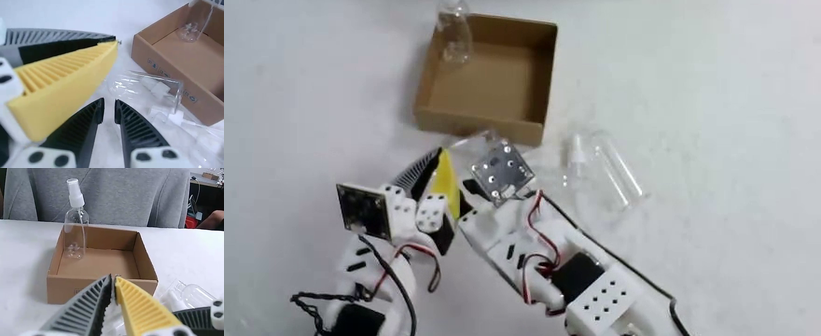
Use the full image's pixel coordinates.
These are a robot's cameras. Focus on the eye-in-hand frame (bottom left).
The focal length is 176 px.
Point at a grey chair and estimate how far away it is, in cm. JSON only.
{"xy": [117, 187], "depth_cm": 43.8}
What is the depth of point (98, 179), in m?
0.415
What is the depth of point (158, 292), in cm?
30.3
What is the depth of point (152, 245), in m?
0.436
